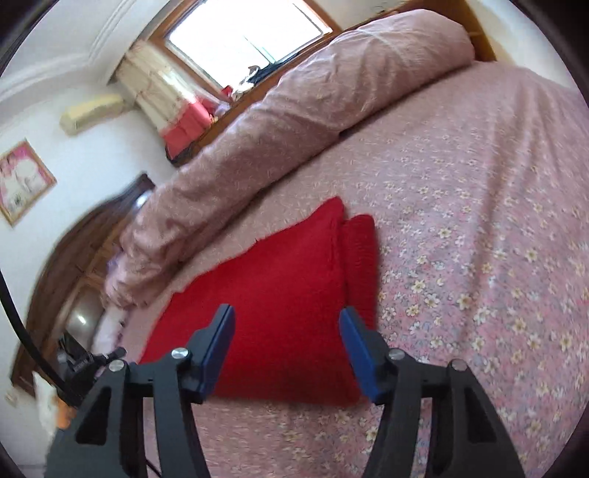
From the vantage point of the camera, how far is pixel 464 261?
0.12 meters

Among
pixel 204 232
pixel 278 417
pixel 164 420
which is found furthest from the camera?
pixel 204 232

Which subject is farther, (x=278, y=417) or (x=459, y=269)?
(x=278, y=417)

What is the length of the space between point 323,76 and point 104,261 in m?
1.58

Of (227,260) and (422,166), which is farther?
(227,260)

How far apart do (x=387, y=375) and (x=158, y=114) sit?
112.41 inches

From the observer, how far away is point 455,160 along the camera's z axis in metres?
0.18

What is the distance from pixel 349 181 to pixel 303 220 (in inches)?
3.43

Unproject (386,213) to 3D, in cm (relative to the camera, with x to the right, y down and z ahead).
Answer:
(10.7, -3.9, 21.4)

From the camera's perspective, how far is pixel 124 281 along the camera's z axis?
620mm

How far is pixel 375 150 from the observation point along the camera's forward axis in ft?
0.96

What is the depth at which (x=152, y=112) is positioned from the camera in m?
1.90

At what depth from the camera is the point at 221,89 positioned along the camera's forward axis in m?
1.97

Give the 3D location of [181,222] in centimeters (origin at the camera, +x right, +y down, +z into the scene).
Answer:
(-22.5, -6.3, 46.0)

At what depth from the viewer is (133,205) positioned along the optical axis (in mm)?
1594

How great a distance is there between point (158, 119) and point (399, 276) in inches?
109.76

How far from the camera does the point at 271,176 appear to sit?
41.9 centimetres
